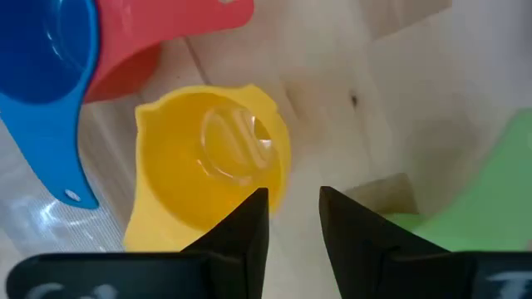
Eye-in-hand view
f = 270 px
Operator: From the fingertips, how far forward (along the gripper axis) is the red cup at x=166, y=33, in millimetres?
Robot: 26 millimetres
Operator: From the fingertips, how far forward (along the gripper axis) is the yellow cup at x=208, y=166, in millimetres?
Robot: 61 millimetres
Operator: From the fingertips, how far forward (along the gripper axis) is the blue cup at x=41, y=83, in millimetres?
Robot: 51 millimetres
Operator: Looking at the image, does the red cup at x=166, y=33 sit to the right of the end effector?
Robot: no
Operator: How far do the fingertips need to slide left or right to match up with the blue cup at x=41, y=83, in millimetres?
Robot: left by 133 millimetres
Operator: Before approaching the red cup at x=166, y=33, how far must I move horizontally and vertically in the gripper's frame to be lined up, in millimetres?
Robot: left by 53 millimetres and up by 64 millimetres
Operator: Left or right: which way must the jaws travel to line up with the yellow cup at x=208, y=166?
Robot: left
